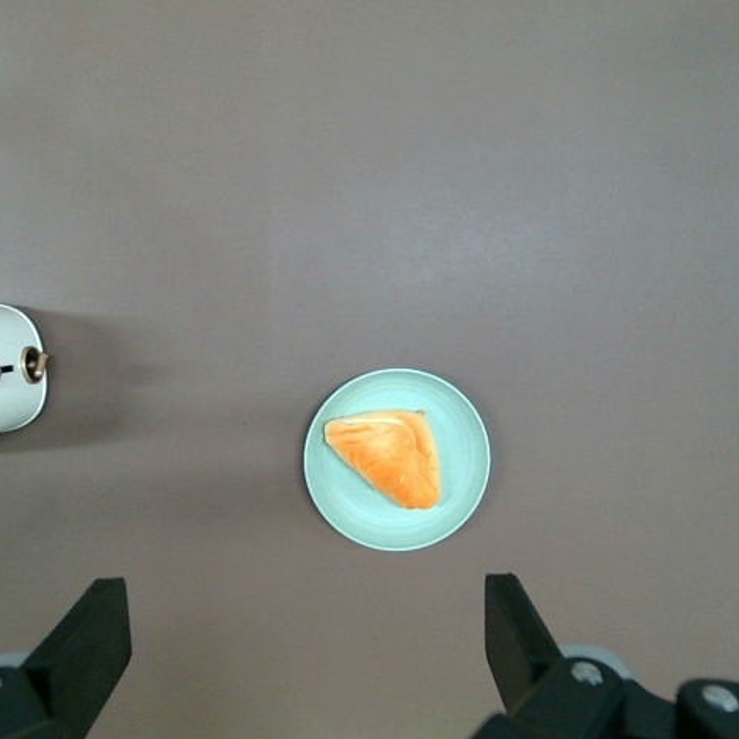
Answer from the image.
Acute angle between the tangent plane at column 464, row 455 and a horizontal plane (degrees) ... 6
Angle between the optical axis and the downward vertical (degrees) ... 5
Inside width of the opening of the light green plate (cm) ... 17.6
